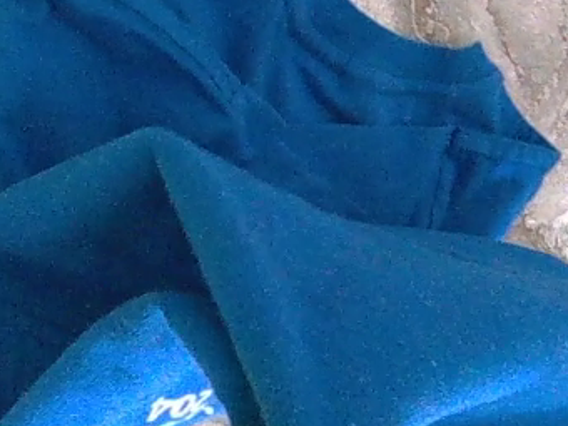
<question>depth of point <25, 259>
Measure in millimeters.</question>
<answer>About 157 millimeters</answer>
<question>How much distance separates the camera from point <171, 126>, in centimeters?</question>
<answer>About 19.3 centimeters</answer>
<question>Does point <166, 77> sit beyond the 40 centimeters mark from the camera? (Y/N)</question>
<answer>N</answer>
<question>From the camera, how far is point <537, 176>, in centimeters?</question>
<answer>About 32.3 centimeters</answer>
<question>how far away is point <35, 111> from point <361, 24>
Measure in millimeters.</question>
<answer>About 132 millimeters</answer>
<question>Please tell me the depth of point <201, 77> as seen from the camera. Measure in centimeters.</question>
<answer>About 19.0 centimeters</answer>
